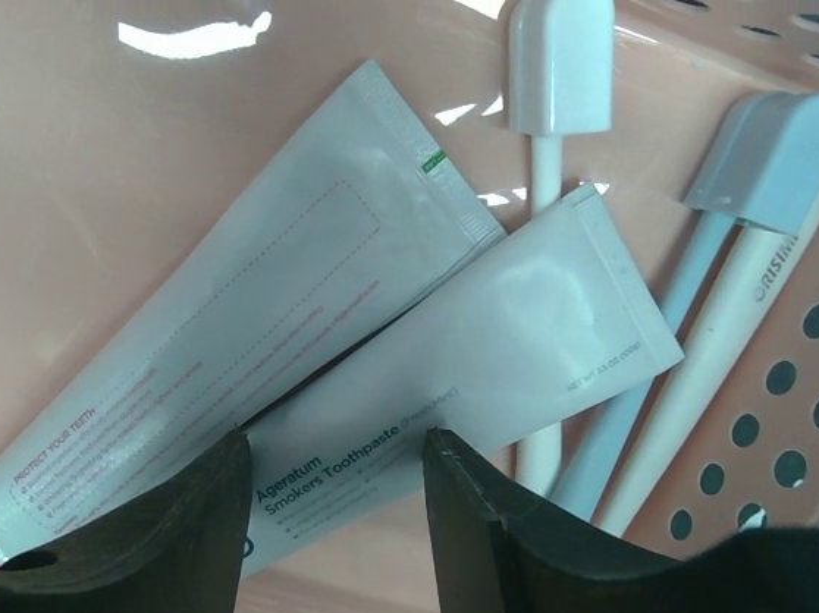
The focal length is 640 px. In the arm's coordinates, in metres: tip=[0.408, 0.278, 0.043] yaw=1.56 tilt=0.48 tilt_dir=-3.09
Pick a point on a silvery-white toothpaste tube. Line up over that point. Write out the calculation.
Silvery-white toothpaste tube: at (360, 220)
Spot straight below the gripper: (312, 432)
Error right in the image ≈ 0.011 m
Error up in the image ≈ 0.047 m
Image right, in the arm's axes = (cos(yaw), sin(yaw)) = (cos(1.56), sin(1.56)) = (0.011, 1.000)
Image up, in the arm's axes = (-sin(yaw), cos(yaw)) = (-1.000, 0.011)
Move = error right × image right + error up × image up = 0.011 × (0.011, 1.000) + 0.047 × (-1.000, 0.011) = (-0.047, 0.012) m
Goal = tip + move = (0.408, 0.278) + (-0.047, 0.012) = (0.361, 0.290) m
Distance to move = √((-0.047)² + 0.012²) = 0.049 m
Lined up to begin with (within 0.02 m)? 0.049 ≥ 0.02, so no
